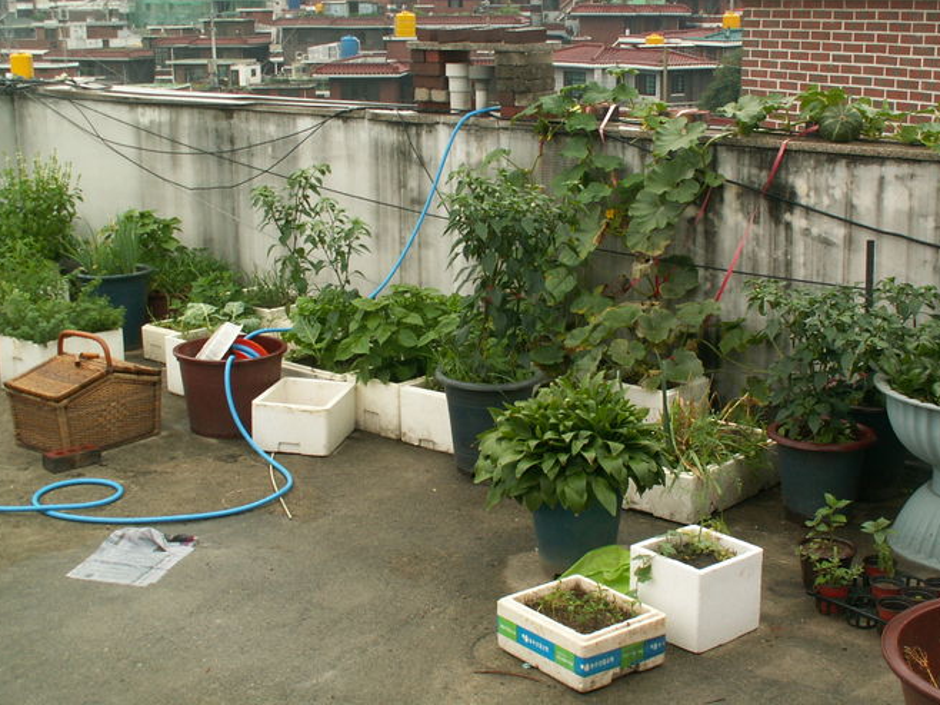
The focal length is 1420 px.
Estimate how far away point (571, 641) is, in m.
3.504
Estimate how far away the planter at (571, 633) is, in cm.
356.6
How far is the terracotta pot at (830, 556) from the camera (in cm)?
393.3
